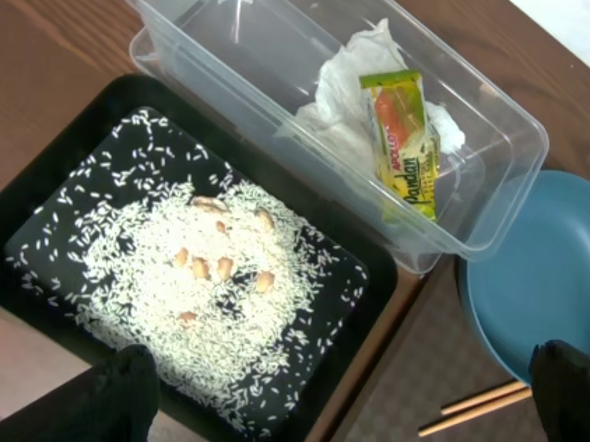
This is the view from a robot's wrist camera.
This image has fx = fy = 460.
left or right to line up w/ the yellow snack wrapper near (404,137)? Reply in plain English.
The lateral correction needed for the yellow snack wrapper near (404,137) is to the right.

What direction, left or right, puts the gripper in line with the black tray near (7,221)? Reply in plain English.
With the gripper as reference, the black tray near (7,221) sits to the left.

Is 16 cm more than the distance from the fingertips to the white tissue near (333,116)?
Nope.

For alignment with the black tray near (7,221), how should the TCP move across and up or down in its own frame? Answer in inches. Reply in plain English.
Aligning the claw with the black tray near (7,221) in the gripper frame takes 9.7 in to the left and 3.3 in down.

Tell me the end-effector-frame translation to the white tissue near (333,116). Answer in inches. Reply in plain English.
The fingertips will meet the white tissue near (333,116) after a gripper-frame move of 0.3 in to the left, 1.3 in down and 12.9 in forward.

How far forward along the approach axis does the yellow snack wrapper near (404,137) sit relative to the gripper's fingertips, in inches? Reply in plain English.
In the gripper's forward direction, the gap from the tips to the yellow snack wrapper near (404,137) measures 12.3 in.

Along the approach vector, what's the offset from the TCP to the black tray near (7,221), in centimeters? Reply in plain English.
Moving straight along its axis, the tool tip reaches the level of the black tray near (7,221) after 22.0 cm.

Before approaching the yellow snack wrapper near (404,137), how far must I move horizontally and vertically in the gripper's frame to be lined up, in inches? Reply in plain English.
To center the yellow snack wrapper near (404,137) on the tool axis, the gripper moves 2.1 in to the right and 1.9 in down.

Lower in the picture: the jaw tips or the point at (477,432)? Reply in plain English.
In the picture, the point at (477,432) appears lower than the jaw tips.

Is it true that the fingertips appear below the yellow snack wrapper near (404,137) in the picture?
Yep.

